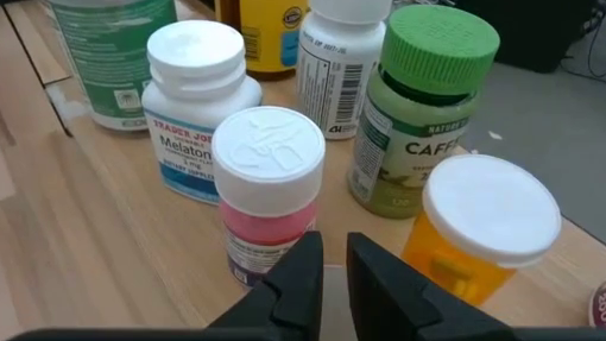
camera depth of the point at (569, 254) (centimetres)	19.6
nearer the camera, the point at (100, 119) or the point at (295, 225)	point at (295, 225)
nearer the camera, the point at (258, 127) or the point at (347, 8)	point at (258, 127)
